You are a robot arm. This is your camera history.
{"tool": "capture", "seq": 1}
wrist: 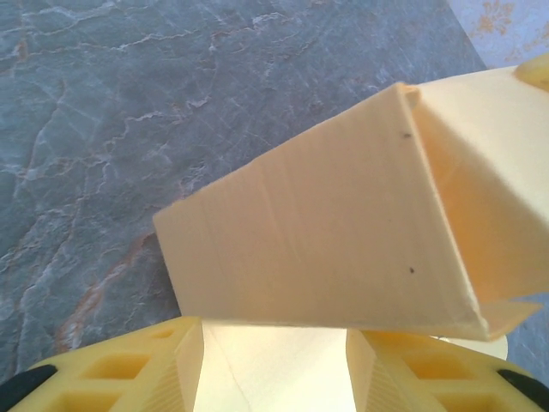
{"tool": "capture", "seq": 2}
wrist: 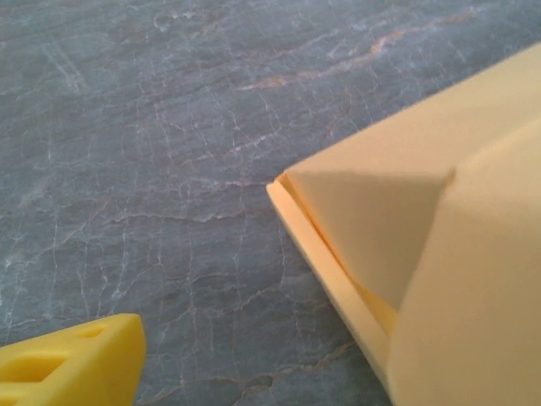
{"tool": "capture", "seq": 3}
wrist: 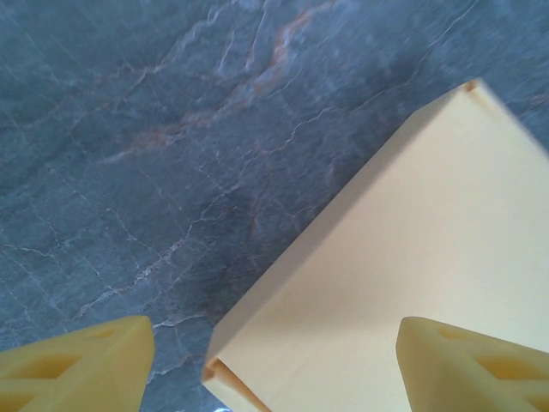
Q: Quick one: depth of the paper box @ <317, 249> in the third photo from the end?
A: 72 millimeters
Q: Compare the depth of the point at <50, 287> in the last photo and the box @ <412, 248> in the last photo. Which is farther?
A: the point at <50, 287> in the last photo
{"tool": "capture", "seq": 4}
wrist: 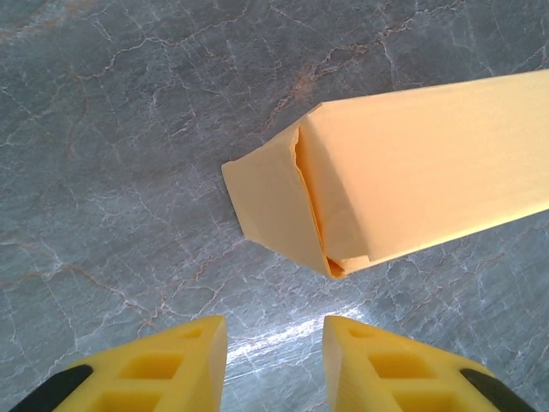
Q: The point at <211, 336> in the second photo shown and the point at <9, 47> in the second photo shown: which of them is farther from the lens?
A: the point at <9, 47> in the second photo shown
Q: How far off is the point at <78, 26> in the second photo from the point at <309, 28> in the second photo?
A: 212 millimeters
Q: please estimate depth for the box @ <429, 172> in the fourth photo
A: 90 millimeters
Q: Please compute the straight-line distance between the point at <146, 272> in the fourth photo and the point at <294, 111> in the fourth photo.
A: 117 millimeters
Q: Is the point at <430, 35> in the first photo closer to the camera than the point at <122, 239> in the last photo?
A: no
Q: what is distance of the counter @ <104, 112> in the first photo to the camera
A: 145 millimeters
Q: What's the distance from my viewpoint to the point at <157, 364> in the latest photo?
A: 72 millimeters
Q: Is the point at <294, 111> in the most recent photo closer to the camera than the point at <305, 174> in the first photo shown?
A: no
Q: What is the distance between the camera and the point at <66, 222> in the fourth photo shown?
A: 159 millimeters
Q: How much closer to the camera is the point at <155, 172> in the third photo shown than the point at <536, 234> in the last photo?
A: 100 millimeters
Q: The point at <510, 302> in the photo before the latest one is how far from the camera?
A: 135 millimeters
